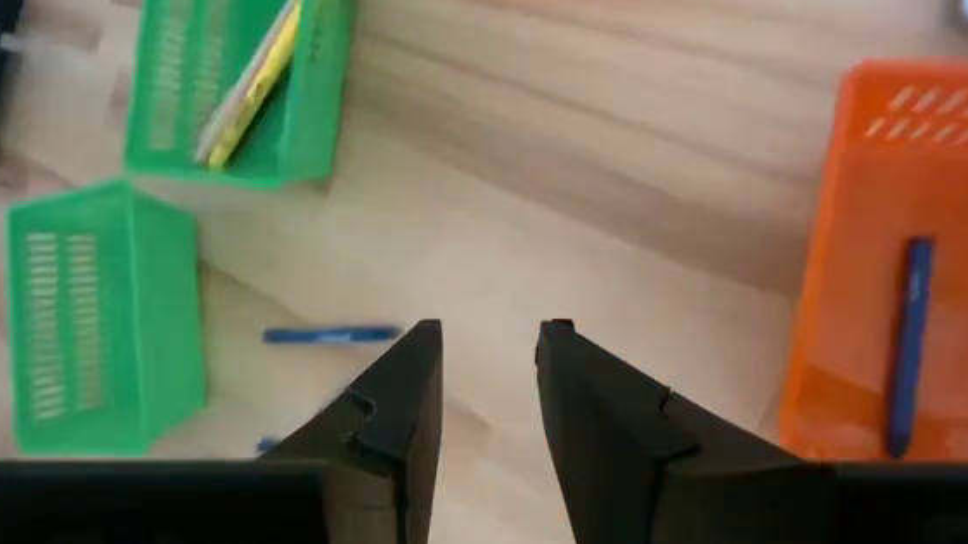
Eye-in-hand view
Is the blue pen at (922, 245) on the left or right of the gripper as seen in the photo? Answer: right
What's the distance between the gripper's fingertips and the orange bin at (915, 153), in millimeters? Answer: 212
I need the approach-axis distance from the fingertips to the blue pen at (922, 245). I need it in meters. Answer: 0.106
